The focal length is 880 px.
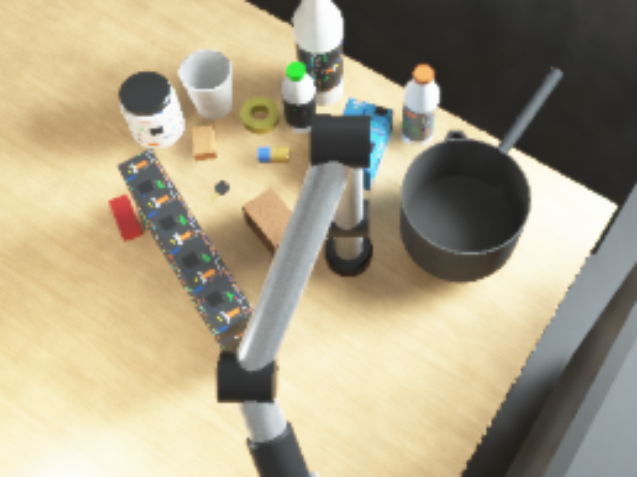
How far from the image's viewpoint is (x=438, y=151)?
137.8 cm

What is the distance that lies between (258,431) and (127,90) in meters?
0.657

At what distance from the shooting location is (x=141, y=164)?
128.5 cm

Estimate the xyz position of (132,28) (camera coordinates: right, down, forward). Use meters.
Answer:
(-0.330, -0.380, 1.617)

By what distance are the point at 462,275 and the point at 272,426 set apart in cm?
46.7

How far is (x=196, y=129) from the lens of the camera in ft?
4.898

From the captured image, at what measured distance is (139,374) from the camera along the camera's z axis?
4.410ft

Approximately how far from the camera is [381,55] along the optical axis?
2027 mm

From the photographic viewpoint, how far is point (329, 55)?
1.407 metres

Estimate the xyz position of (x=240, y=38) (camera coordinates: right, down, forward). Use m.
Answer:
(-0.137, -0.363, 1.600)

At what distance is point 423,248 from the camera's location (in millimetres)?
1322

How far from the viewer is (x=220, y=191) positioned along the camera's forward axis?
1464 millimetres

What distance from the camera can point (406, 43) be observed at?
192.7cm

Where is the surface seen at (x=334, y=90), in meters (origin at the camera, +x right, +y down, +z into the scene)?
(0.030, -0.255, 1.501)
